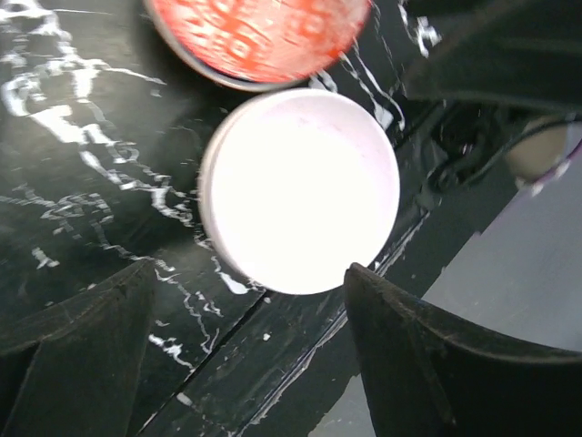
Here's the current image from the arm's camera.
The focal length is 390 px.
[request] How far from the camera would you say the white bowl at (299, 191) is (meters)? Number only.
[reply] 0.212
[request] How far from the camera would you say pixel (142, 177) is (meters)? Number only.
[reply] 0.251
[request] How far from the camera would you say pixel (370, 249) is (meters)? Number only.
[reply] 0.235
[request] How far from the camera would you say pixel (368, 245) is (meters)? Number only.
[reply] 0.234
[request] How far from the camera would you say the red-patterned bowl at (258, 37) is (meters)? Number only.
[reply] 0.242
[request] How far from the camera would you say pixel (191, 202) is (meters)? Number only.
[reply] 0.268
